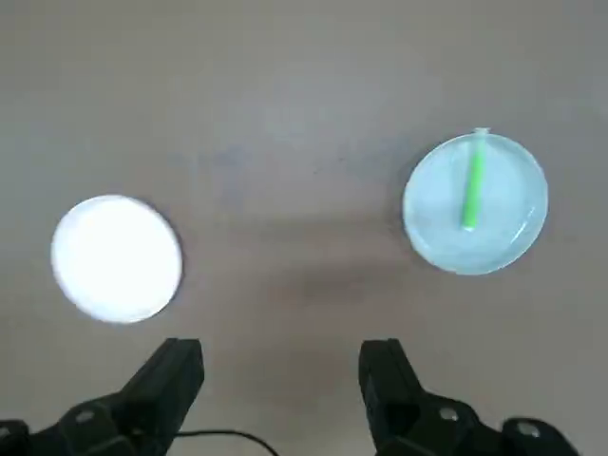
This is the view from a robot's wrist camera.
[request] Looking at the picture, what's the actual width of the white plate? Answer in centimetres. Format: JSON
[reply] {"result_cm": 19.7}
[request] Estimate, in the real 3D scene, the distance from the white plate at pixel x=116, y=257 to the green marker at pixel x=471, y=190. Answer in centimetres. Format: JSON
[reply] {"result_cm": 50.0}
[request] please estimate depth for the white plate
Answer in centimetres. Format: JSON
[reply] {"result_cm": 52.6}
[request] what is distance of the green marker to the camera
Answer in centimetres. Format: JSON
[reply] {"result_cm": 47.8}
